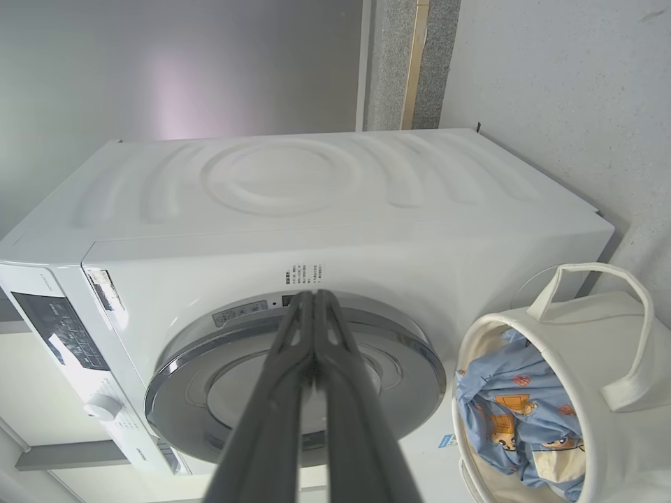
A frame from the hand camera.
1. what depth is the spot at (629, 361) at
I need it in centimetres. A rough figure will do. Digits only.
38
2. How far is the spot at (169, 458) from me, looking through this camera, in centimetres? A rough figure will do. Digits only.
69
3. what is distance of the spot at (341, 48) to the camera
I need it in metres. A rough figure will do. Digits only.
1.14
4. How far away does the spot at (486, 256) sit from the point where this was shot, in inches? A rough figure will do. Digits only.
18
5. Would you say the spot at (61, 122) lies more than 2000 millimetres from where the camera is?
No.
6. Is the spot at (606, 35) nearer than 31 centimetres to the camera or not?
No.
